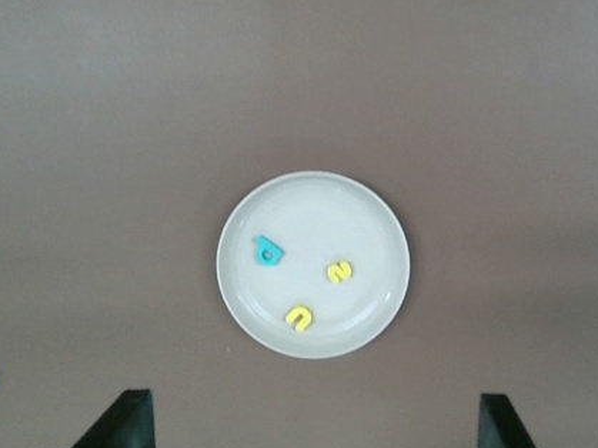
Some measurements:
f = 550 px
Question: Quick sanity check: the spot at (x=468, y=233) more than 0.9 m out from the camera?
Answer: No

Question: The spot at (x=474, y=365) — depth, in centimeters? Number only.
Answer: 59.9

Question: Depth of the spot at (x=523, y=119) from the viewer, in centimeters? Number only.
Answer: 53.9

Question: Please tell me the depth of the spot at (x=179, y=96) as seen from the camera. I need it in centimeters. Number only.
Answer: 57.3

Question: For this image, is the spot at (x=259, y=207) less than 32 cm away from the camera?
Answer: No

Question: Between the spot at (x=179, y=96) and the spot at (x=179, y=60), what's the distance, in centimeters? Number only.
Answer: 3.5

